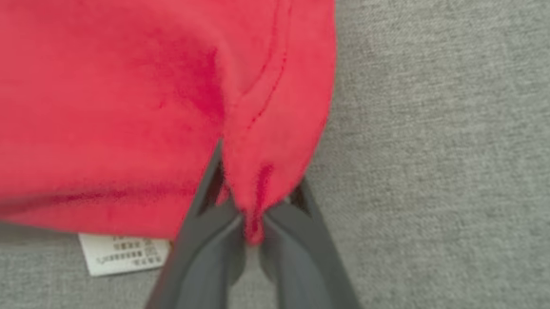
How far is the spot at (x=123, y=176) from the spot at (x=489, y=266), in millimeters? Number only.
99
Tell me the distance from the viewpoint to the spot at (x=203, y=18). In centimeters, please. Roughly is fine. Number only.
15
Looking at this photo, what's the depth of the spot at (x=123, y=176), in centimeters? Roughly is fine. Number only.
14
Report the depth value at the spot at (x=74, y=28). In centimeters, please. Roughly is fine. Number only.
17
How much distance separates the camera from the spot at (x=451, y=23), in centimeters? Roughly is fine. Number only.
14
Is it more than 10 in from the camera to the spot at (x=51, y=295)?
nope
